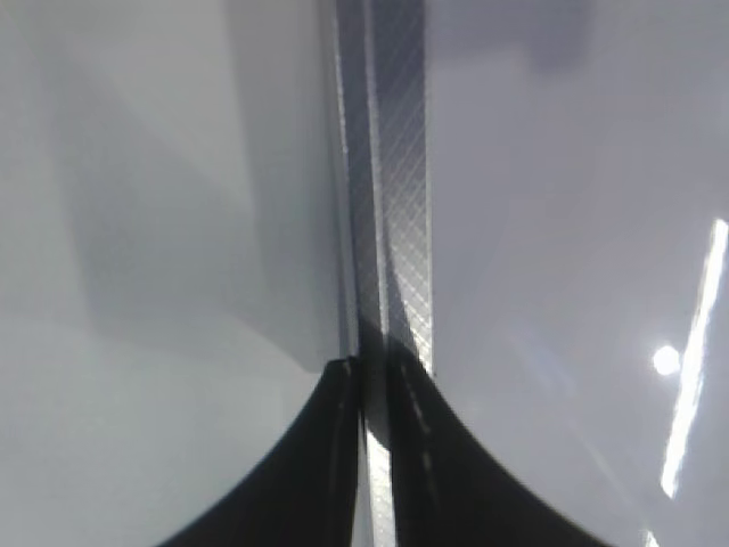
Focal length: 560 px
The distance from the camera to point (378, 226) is 0.101 metres.
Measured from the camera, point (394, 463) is 0.101 metres away.
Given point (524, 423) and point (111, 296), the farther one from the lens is point (524, 423).
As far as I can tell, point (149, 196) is 0.101 metres from the camera.
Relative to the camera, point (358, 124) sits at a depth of 0.093 metres.
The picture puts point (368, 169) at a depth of 0.096 metres.
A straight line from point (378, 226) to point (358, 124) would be 0.019 metres long.
